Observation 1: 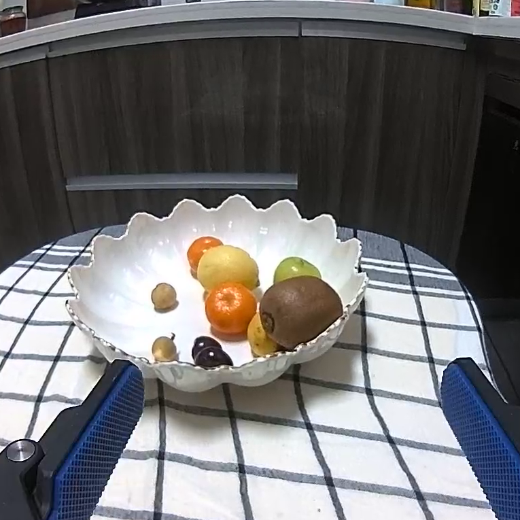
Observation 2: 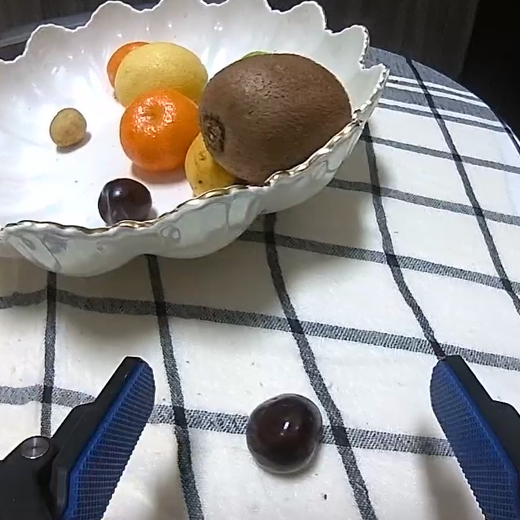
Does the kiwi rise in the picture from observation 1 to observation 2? Yes.
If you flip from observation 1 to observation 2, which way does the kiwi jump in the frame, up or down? Up.
